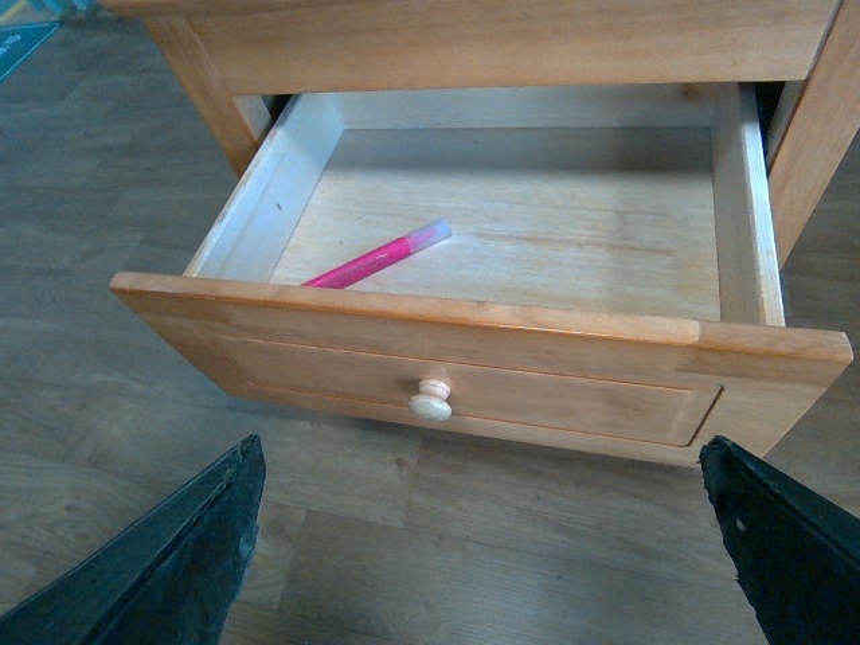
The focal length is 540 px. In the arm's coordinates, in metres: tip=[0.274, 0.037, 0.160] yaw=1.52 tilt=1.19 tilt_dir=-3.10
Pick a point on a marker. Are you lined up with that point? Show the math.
Marker: pixel (376, 260)
Going straight down, the gripper lands: below the picture
Offset right in the picture ≈ -0.093 m
Offset up in the picture ≈ 0.254 m
Picture right, in the arm's axes = (cos(yaw), sin(yaw)) = (cos(1.52), sin(1.52)) = (0.051, 0.999)
Picture up, in the arm's axes = (-sin(yaw), cos(yaw)) = (-0.999, 0.051)
Move = offset right × picture right + offset up × picture up = -0.093 × (0.051, 0.999) + 0.254 × (-0.999, 0.051) = (-0.258, -0.080) m
Goal = tip + move = (0.274, 0.037) + (-0.258, -0.080) = (0.016, -0.043) m
Distance to move = √((-0.258)² + (-0.080)²) = 0.270 m
Lined up (within 0.02 m)? 0.270 ≥ 0.02, so no
